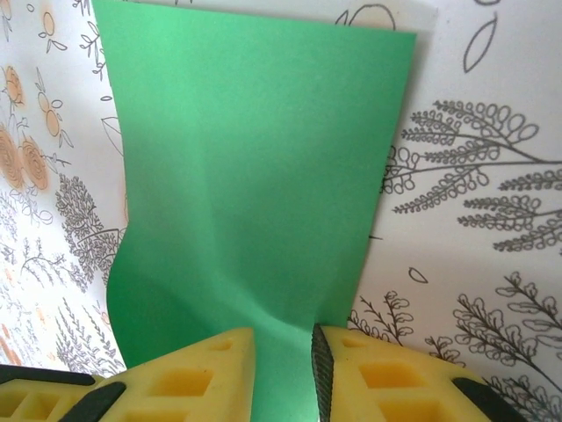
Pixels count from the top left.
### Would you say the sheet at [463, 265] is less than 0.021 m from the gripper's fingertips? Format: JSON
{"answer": false}

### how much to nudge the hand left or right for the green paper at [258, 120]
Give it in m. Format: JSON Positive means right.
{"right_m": -0.007}

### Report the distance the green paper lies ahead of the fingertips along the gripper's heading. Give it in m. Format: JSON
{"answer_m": 0.014}

